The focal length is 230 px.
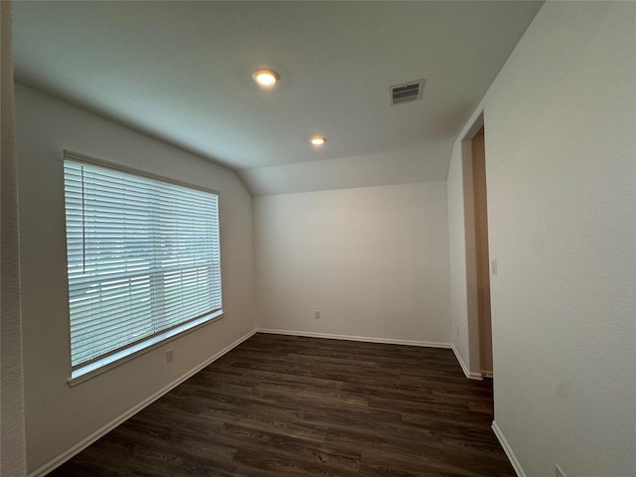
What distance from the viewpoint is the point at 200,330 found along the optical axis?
8.88ft

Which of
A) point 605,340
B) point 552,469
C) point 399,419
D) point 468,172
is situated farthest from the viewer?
point 468,172

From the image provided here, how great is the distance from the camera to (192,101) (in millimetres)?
1684

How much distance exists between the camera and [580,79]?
2.85ft

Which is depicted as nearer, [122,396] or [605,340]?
[605,340]

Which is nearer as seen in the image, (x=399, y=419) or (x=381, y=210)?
(x=399, y=419)

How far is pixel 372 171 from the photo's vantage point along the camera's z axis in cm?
307

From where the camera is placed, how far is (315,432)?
5.67 feet

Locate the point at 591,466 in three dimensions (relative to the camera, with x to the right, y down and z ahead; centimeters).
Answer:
(103, 86, 86)

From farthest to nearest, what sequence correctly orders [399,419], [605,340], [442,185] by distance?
[442,185] → [399,419] → [605,340]

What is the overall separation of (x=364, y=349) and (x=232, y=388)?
1.69m

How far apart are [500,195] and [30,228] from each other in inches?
119

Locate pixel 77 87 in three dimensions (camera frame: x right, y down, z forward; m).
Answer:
(-1.59, -0.99, 1.51)

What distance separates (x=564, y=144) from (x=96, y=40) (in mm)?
2243

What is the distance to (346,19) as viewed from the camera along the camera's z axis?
109cm

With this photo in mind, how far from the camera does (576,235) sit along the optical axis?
910mm

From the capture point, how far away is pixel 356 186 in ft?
11.1

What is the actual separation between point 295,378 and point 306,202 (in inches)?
93.5

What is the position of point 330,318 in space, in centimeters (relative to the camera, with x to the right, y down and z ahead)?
(19, 123, 352)

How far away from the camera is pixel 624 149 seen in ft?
2.34

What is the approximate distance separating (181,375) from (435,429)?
8.00ft

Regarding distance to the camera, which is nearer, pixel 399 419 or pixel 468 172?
pixel 399 419

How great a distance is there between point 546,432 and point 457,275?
173 centimetres
